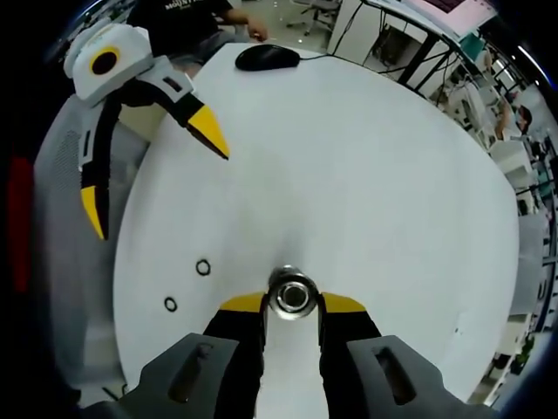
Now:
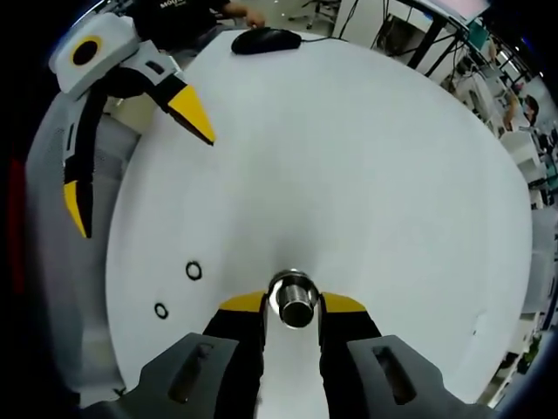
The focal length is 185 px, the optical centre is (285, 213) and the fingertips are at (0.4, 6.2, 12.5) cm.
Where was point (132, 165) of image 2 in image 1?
[143, 171]
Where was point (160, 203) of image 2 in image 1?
[171, 207]
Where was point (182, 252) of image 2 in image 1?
[191, 251]
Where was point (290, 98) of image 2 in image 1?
[290, 116]
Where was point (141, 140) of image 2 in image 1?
[151, 148]
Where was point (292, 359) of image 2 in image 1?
[291, 357]
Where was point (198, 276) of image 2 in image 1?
[206, 272]
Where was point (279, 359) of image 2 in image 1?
[278, 357]
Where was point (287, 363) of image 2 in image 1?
[286, 361]
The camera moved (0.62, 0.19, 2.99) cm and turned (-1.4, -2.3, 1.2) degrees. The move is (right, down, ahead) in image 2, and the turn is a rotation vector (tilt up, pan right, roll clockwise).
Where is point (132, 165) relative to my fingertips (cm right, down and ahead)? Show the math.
Same point in image 1: (143, 171)
Lens distortion: too large to triangulate
Depth by eye: about 17.1 cm
Right of the camera: about -19.5 cm
Down from the camera: about -6.2 cm
Offset = (right, down, depth) - fingertips = (-19.5, -6.2, 17.1) - (0.4, 6.2, 12.5) = (-19.9, -12.4, 4.6) cm
Is that point where the fingertips would close? no
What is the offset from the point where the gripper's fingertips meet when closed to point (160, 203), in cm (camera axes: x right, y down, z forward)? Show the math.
Same point in image 1: (171, 207)
Lens distortion: too large to triangulate
Depth by eye: about 16.3 cm
Right of the camera: about -13.1 cm
Down from the camera: about -1.0 cm
Offset = (right, down, depth) - fingertips = (-13.1, -1.0, 16.3) - (0.4, 6.2, 12.5) = (-13.5, -7.2, 3.8) cm
Is that point where the fingertips would close? no
